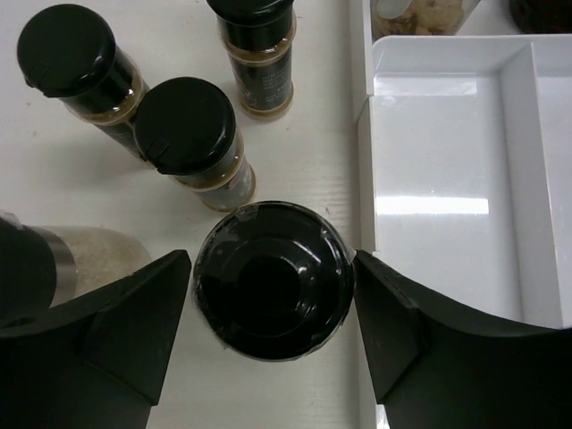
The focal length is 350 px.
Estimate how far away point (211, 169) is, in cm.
14.0
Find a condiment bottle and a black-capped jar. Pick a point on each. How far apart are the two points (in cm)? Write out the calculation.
Condiment bottle: at (274, 276), depth ≈ 11.5 cm
Black-capped jar: at (541, 17), depth ≈ 23.2 cm
Offset across the image ≈ 23.5 cm
Depth offset = 23.2 - 11.5 = 11.7 cm
Straight-line distance = sqrt(offset across the image^2 + depth offset^2) = sqrt(23.5^2 + 11.7^2) = 26.3 cm
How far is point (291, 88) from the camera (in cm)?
23.3
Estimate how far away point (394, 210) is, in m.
0.231
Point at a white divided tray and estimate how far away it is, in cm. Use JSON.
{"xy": [466, 122], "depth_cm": 23.8}
